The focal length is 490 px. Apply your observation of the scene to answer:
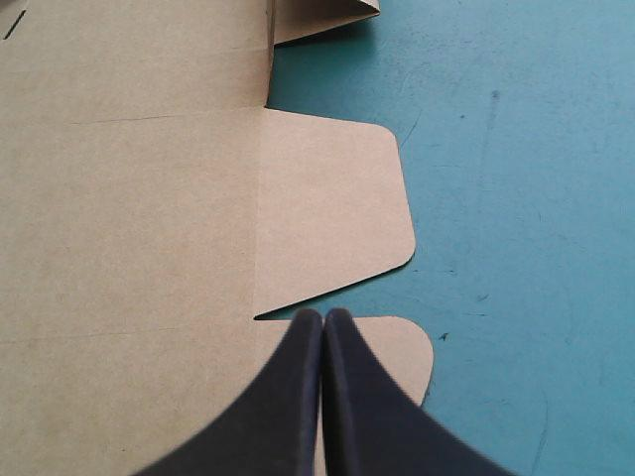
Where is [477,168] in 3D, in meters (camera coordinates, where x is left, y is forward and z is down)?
(-0.111, 0.337, -0.032)

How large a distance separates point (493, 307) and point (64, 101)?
0.379 meters

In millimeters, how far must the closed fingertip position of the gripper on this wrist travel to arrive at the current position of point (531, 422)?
162

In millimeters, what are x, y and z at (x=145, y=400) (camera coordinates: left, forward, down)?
(88, 253, 95)

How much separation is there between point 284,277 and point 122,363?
0.099 metres

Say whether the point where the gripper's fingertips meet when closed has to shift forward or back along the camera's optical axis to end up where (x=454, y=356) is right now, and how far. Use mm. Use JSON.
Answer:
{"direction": "forward", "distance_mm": 133}

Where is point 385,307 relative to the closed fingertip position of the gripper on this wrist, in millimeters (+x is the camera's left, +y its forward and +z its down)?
(-38, 154, 20)

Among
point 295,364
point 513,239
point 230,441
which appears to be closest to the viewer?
point 230,441

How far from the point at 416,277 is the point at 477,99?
0.566 feet

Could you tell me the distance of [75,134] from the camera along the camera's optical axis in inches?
15.58

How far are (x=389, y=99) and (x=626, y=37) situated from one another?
212 millimetres

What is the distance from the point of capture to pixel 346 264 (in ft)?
0.969

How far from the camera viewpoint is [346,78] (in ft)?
1.359

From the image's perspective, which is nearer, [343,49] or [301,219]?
[301,219]

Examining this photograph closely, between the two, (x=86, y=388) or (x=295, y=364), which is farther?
(x=86, y=388)

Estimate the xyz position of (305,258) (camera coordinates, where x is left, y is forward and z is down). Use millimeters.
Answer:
(7, 301, 27)

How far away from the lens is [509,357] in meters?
0.253

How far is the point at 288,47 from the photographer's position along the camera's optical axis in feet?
1.483

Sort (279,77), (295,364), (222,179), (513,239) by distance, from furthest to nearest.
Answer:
(279,77) → (222,179) → (513,239) → (295,364)

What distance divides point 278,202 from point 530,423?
0.631 feet

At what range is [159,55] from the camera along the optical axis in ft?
1.508

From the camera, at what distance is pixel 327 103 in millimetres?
396

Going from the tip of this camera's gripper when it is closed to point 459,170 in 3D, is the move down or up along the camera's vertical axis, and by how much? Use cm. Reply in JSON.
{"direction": "up", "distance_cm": 6.3}

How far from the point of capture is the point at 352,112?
15.22 inches

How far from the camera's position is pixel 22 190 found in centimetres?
36.0

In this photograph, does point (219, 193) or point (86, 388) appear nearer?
point (86, 388)

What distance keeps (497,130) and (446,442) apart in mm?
326
